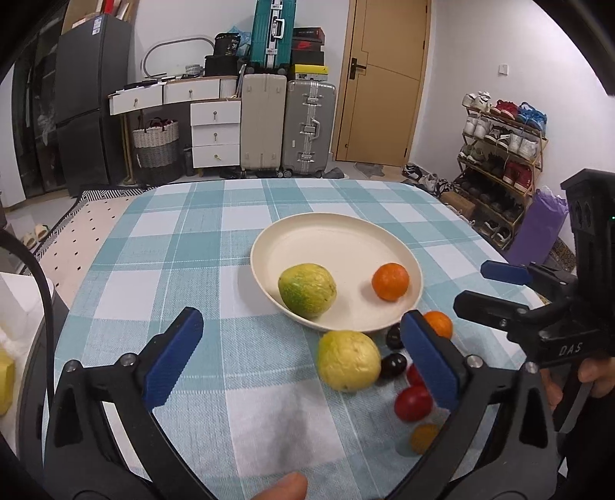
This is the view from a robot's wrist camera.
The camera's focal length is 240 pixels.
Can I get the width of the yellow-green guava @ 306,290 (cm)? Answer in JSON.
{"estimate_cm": 6.0}
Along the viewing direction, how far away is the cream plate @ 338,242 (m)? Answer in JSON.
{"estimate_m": 0.369}
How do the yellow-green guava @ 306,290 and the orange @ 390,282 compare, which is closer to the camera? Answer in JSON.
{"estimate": "yellow-green guava"}
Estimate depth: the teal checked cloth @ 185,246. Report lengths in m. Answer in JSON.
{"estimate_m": 0.334}
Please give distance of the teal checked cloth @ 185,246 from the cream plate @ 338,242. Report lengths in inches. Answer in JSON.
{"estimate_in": 9.5}
